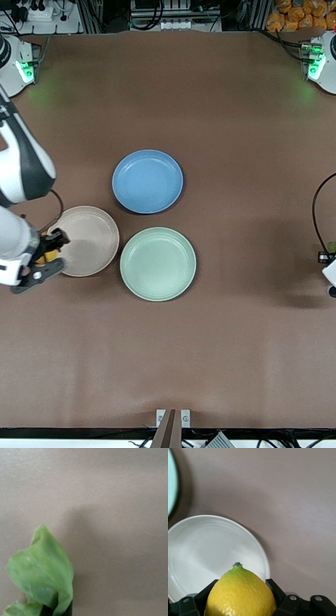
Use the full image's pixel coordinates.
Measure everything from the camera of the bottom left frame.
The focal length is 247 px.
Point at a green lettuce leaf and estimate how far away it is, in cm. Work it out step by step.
Location: (43, 578)
Edges: (10, 576), (72, 583)
Apparent span = sqrt((72 - 10)**2 + (583 - 576)**2) = 62 px
Actual span ~ 3.4 cm
Distance from the camera = focal length * actual span / apparent span = 247 * 3.4 / 62 = 13.5 cm
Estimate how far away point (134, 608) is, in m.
0.182
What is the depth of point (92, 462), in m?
0.148
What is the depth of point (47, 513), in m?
0.162
